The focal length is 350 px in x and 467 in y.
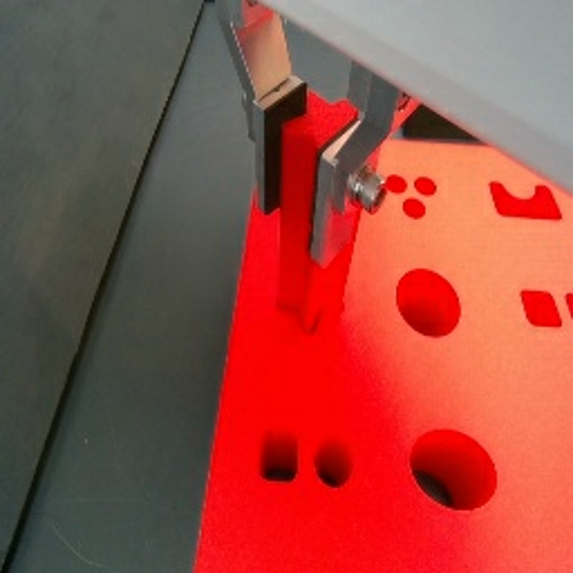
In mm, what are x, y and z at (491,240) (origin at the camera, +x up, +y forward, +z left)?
(23, 218, -133)

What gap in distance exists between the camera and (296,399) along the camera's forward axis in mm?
173

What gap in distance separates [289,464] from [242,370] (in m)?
0.043

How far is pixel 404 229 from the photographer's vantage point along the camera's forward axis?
0.224 m

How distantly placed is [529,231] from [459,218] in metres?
0.043

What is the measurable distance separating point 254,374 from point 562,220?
0.214 meters

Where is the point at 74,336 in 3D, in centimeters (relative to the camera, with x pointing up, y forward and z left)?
(-2.4, 23.7, 13.9)

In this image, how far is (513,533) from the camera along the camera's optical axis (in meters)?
0.144

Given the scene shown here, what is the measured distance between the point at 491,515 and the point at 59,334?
0.830 feet

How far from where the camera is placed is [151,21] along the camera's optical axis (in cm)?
38.7

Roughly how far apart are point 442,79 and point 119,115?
31.9 centimetres

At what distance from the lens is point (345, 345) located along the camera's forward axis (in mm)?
186

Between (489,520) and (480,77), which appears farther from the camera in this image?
(489,520)

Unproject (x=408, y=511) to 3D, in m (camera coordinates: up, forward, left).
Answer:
(-0.071, 0.149, -0.055)

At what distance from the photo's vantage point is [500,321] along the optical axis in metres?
0.191

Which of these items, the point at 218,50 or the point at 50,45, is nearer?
the point at 50,45

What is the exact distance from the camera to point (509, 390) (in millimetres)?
173

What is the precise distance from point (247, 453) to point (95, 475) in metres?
0.108

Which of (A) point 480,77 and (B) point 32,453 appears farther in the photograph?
(B) point 32,453

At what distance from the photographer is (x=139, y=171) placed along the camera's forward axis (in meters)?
0.321

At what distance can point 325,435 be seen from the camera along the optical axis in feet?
0.541

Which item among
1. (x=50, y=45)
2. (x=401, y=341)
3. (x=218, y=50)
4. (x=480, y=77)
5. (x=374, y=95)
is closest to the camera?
(x=480, y=77)

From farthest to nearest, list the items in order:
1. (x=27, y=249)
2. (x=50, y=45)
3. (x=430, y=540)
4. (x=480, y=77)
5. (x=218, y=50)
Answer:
(x=218, y=50) > (x=50, y=45) > (x=27, y=249) > (x=430, y=540) > (x=480, y=77)
